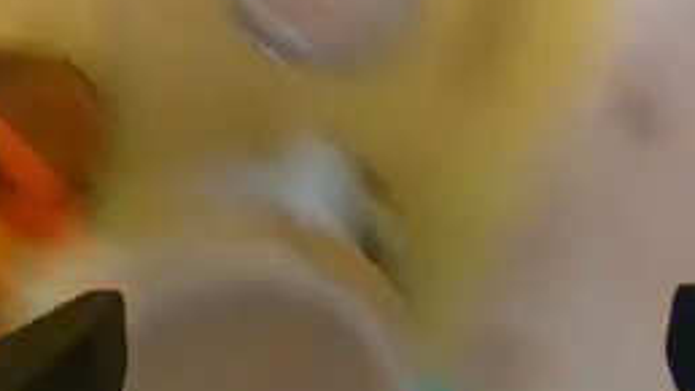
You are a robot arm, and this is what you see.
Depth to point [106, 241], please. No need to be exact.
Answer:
24 cm.
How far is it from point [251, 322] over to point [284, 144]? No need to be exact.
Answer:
11 cm.
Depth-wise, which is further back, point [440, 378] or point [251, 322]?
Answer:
Point [440, 378].
